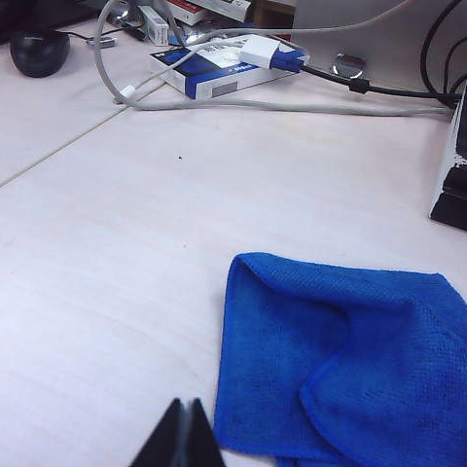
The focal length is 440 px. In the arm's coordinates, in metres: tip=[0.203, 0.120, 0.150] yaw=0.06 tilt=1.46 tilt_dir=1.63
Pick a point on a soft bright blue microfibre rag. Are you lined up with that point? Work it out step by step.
Soft bright blue microfibre rag: at (367, 370)
Going straight down, the gripper lands: below the image
Error right in the image ≈ 0.088 m
Error up in the image ≈ 0.089 m
Image right, in the arm's axes = (cos(yaw), sin(yaw)) = (cos(0.06), sin(0.06)) = (0.998, 0.060)
Image up, in the arm's axes = (-sin(yaw), cos(yaw)) = (-0.060, 0.998)
Move = error right * image right + error up * image up = 0.088 * (0.998, 0.060) + 0.089 * (-0.060, 0.998) = (0.082, 0.094) m
Target = tip + move = (0.203, 0.120) + (0.082, 0.094) = (0.285, 0.214) m
Length of the move = sqrt(0.082^2 + 0.094^2) = 0.125 m
Lined up (within 0.02 m)? 0.125 >= 0.02, so no
